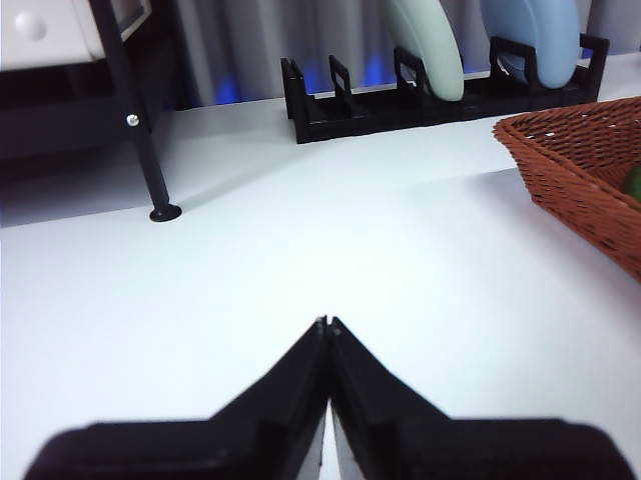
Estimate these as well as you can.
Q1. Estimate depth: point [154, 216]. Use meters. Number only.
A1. 0.422

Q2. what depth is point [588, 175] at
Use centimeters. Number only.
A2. 29.8

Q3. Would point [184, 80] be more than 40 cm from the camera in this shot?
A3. Yes

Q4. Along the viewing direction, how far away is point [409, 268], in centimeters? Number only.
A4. 33.8

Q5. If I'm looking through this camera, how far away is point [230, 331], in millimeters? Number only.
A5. 293

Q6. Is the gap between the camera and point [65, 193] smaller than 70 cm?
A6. Yes

